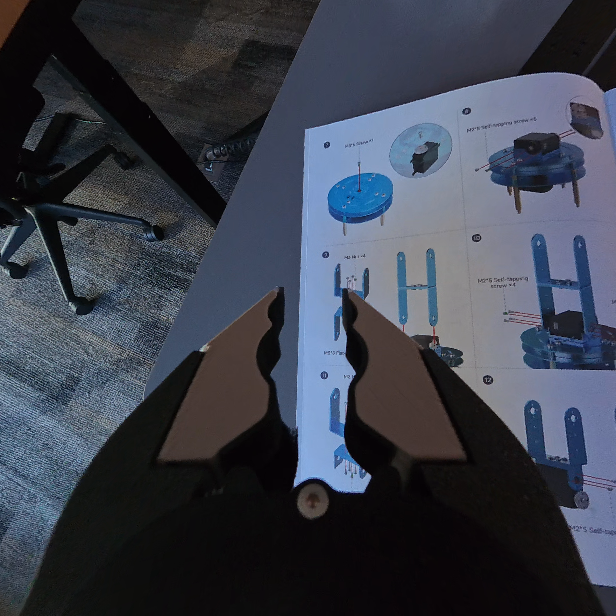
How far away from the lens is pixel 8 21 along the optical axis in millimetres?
363

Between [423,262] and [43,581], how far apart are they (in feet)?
0.630

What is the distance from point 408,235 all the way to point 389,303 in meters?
0.047

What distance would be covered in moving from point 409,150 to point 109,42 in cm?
198.6

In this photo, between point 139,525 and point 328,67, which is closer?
point 139,525

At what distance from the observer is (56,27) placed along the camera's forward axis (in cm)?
42.5

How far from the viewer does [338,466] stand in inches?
6.78

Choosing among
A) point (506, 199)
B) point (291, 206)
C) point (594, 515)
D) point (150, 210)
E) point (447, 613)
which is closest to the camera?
point (447, 613)

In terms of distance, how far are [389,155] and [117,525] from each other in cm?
23.1

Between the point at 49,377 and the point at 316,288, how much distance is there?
4.572 ft

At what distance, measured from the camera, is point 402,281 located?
0.181 metres

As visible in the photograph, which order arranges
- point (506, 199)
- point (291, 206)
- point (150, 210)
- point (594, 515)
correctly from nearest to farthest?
point (594, 515)
point (506, 199)
point (291, 206)
point (150, 210)

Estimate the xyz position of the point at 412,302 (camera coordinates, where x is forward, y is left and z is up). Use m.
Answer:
(0.177, -0.067, 0.003)

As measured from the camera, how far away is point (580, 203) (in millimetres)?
161

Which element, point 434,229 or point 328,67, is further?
point 328,67

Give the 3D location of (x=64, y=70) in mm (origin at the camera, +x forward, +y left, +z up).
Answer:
(494, 400, 390)

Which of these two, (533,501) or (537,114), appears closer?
(533,501)

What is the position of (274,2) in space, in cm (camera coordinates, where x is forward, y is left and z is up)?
(129.0, 14.2, 133.0)

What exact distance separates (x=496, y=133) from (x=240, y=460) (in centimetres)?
22.9

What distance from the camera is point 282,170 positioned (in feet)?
0.742

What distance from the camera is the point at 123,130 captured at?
592 mm

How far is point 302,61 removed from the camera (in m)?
0.245

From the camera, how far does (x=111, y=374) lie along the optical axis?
107.0 cm
